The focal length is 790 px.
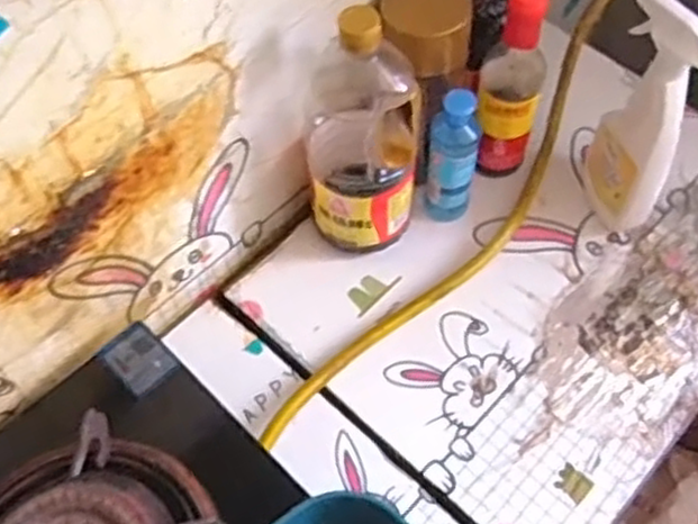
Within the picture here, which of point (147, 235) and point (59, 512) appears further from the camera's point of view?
point (147, 235)

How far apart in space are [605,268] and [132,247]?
485mm

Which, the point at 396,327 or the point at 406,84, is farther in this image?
the point at 396,327

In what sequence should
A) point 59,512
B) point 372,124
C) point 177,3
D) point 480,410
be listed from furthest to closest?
point 480,410, point 372,124, point 59,512, point 177,3

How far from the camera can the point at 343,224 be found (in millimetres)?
787

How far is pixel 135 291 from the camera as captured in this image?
0.742 metres

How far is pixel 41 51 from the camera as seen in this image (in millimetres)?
505

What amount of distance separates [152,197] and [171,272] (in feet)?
0.370

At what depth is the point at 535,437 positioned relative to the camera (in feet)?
2.434

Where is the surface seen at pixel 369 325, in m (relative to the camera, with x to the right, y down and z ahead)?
(0.021, 0.065, 0.803)

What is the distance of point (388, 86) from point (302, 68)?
0.097m

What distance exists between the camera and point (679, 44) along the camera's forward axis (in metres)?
0.665

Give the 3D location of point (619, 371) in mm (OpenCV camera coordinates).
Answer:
(268, 108, 769)

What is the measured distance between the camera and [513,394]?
0.766 meters

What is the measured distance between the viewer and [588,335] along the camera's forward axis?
2.604 ft

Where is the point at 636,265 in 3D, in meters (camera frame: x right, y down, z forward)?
(0.310, 0.004, 0.837)

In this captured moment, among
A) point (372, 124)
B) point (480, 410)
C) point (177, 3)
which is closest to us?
point (177, 3)

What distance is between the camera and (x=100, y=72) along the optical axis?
0.548 m

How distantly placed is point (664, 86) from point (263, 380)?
465 mm

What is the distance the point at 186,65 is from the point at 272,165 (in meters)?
0.195

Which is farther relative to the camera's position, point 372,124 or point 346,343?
point 346,343

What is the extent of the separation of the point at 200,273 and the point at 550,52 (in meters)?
0.542

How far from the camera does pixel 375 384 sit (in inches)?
30.31
